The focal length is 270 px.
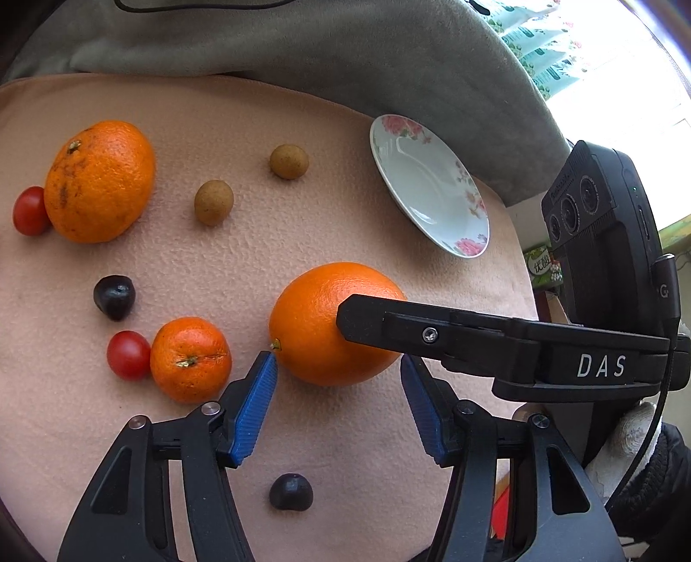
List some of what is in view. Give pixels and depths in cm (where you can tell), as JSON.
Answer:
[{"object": "flowered white plate", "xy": [427, 184], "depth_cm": 27.4}, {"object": "large smooth orange", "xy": [321, 328], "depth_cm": 10.9}, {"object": "big mandarin", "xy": [99, 182]}, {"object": "small mandarin", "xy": [189, 359], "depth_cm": 9.4}, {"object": "grey cushion", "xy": [302, 47]}]

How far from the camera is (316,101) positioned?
0.213 m

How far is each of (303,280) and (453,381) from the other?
16.8 cm

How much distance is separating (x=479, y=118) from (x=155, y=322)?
0.365 m

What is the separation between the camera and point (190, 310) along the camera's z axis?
126mm

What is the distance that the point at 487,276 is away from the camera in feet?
0.981

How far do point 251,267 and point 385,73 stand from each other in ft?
0.674

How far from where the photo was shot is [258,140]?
17.9 cm

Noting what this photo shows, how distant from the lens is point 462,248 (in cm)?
23.7

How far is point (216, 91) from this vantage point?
16.8cm

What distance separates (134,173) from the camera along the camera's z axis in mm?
92

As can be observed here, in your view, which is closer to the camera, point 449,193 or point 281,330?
point 281,330

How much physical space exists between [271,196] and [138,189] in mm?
92

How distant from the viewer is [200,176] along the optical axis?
147mm

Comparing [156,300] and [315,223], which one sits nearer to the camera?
[156,300]

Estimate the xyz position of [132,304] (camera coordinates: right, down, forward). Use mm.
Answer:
(-104, 9, 103)

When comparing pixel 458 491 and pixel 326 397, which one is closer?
pixel 458 491

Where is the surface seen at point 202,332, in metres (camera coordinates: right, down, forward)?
(-0.060, 0.020, 0.103)
